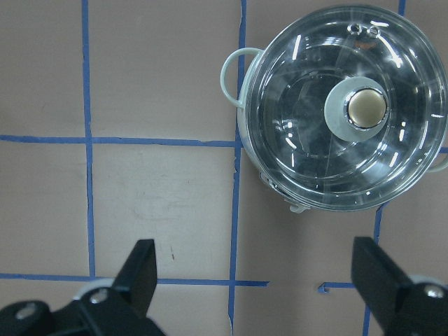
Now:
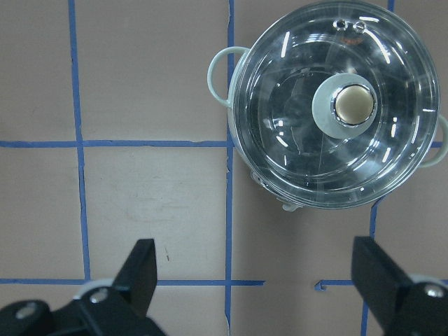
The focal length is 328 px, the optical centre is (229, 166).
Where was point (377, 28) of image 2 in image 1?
[390, 33]
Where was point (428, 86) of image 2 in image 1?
[438, 91]
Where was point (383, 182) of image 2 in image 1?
[390, 186]
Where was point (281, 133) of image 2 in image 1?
[290, 134]
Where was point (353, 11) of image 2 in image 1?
[366, 16]
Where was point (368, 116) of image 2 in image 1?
[380, 120]
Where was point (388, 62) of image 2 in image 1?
[399, 67]
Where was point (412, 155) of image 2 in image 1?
[419, 160]
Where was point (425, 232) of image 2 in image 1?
[430, 237]
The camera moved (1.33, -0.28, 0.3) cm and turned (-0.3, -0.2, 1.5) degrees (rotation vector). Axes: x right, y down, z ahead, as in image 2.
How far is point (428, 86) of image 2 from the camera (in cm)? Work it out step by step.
Same point in image 1: (438, 91)
Lens distortion: small
With the camera's turn undone = (438, 91) rotated by (0.3, 0.2, -1.5) degrees = (438, 84)
Shift in x = 438 - 428 = 10 px
Pixels from centre = 438 - 229 = 209 px
Depth = (focal length * move right - pixels from centre * move ahead) / shift = (328 * 1.33 - 209 * 0.3) / 10 = (436.24 - 62.7) / 10 = 373.54 / 10 = 37.4 cm
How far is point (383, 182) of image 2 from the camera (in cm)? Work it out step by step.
Same point in image 1: (390, 186)
Lens distortion: small
With the camera's turn undone = (390, 186) rotated by (0.3, 0.2, -1.5) degrees = (392, 180)
Shift in x = 392 - 383 = 9 px, too small to triangulate
Depth by eye ≈ 39.0 cm
